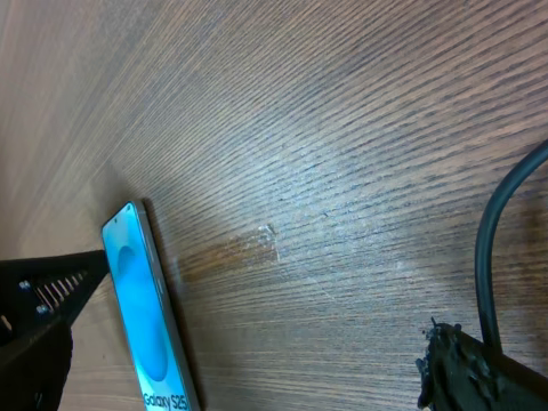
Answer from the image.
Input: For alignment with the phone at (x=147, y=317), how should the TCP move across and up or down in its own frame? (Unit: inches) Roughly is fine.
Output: left by 3 in, then down by 4 in
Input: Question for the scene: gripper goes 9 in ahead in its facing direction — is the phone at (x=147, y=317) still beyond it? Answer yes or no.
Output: no
